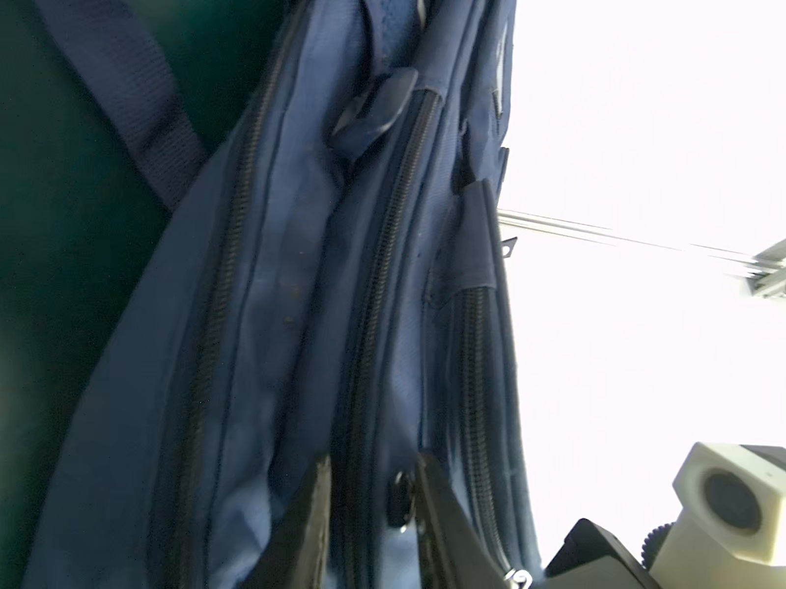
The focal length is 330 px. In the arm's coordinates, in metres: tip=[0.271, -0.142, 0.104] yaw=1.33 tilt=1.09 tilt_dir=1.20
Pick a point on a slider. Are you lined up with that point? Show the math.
Slider: at (400, 501)
Spot straight below the gripper: (374, 473)
Gap right in the picture ~ -0.003 m
Gap up in the picture ~ -0.002 m
Picture right, in the arm's axes = (cos(yaw), sin(yaw)) = (cos(1.33), sin(1.33)) = (0.238, 0.971)
Picture up, in the arm's axes = (-sin(yaw), cos(yaw)) = (-0.971, 0.238)
Move = gap right * picture right + gap up * picture up = -0.003 * (0.238, 0.971) + (-0.002) * (-0.971, 0.238) = (0.001, -0.003) m
New position = tip + move = (0.271, -0.142) + (0.001, -0.003) = (0.272, -0.145) m
Length of the move = sqrt(0.001**2 + (-0.003)**2) = 0.003 m
Lined up (within 0.02 m)? 0.003 < 0.02, so yes
